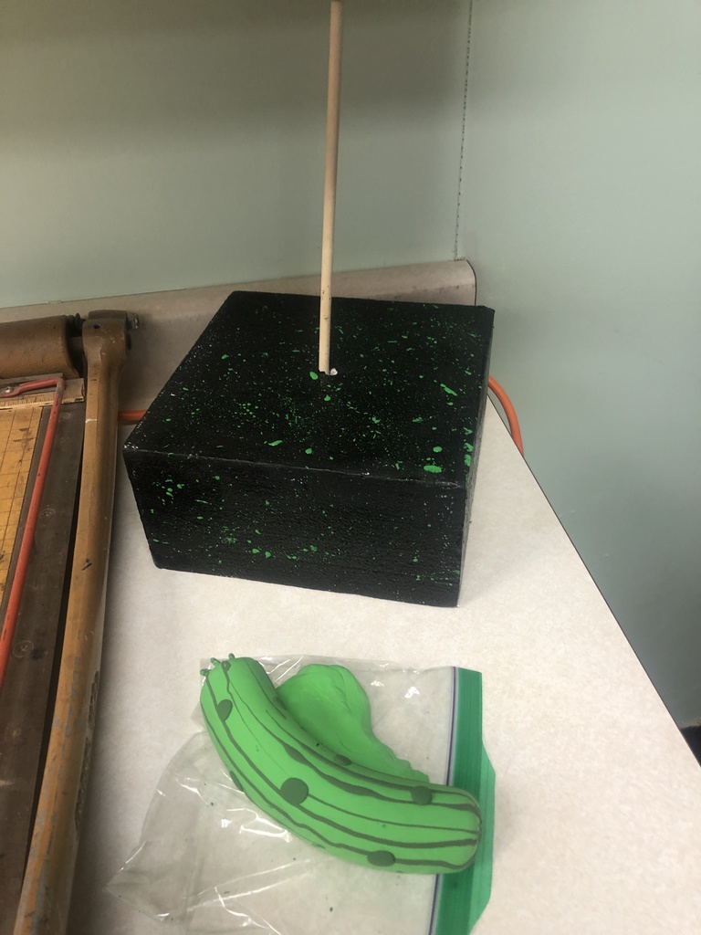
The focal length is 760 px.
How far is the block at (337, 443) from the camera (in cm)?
52.9
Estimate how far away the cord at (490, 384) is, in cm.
67.4
